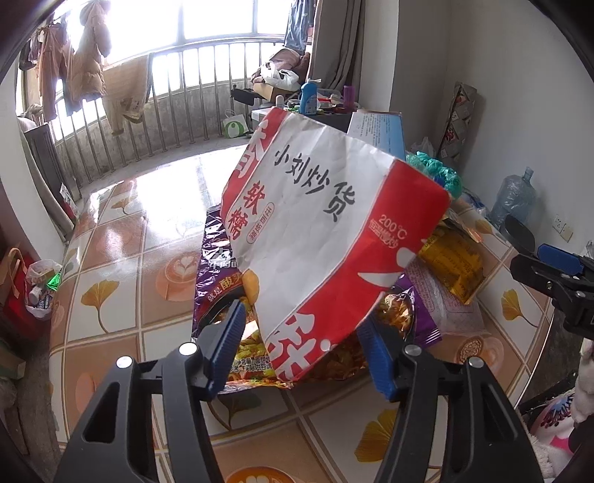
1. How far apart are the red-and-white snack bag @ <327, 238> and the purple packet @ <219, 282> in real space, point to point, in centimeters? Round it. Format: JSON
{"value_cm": 11}
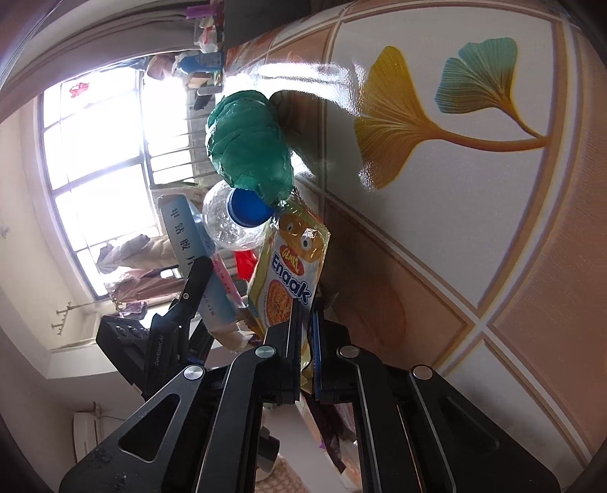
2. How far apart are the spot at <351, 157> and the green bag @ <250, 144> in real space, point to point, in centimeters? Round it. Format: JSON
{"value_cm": 6}
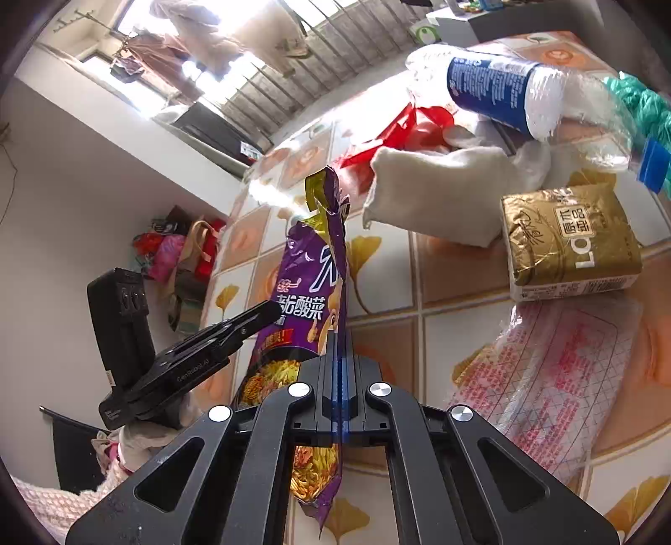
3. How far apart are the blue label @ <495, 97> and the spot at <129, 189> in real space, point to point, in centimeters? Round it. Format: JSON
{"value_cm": 154}
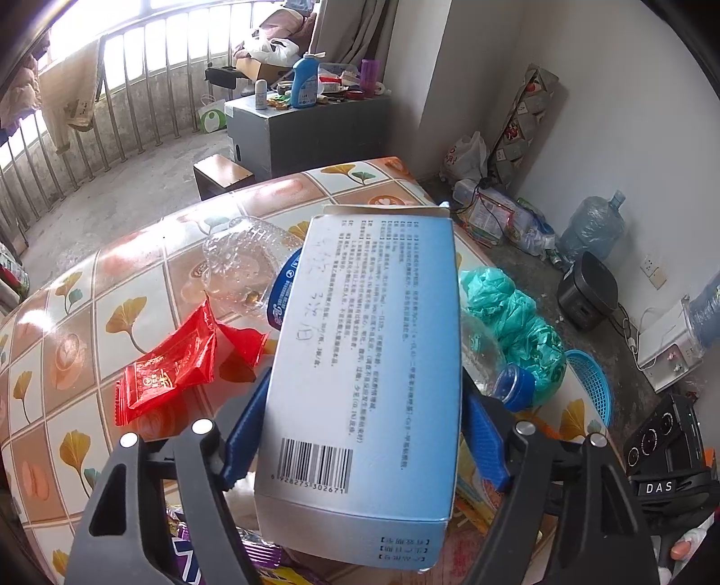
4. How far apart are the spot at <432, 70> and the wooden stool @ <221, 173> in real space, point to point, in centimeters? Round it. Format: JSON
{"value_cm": 90}
